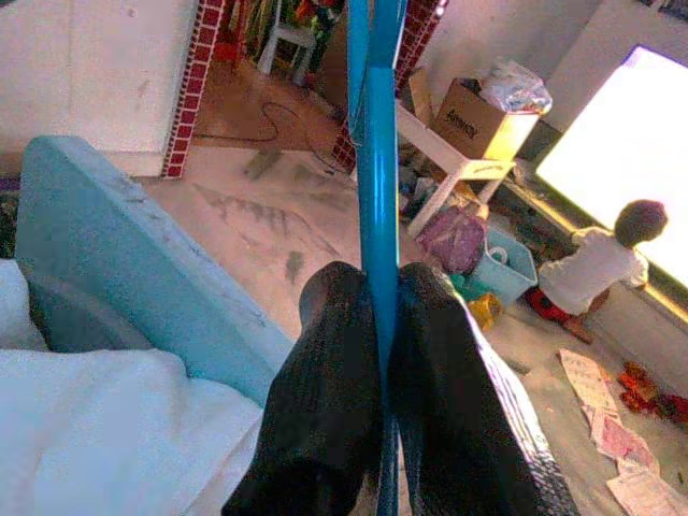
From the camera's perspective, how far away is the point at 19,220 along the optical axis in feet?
1.261

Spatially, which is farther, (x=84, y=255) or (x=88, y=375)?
(x=84, y=255)

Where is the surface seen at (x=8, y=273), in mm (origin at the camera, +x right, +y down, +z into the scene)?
(-215, 12, 273)

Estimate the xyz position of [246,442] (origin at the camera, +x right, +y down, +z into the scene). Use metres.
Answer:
(-0.057, 0.107, 0.246)

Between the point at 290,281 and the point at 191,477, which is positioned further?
the point at 290,281

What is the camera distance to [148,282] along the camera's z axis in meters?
0.308

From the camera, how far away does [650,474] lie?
136.6 centimetres

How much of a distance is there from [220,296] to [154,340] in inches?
2.80

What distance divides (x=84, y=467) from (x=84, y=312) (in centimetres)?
13.8

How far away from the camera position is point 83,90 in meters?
1.117

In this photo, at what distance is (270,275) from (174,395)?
1.056 m

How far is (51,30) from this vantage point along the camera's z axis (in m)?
0.981

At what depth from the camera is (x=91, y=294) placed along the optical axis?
34.5 cm

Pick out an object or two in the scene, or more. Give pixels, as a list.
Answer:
- person (597, 263)

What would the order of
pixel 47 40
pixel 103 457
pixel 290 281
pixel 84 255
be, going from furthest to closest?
1. pixel 290 281
2. pixel 47 40
3. pixel 84 255
4. pixel 103 457

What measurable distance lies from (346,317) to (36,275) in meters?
0.334

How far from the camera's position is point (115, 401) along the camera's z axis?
21.9 centimetres

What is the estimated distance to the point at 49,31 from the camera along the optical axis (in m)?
0.983
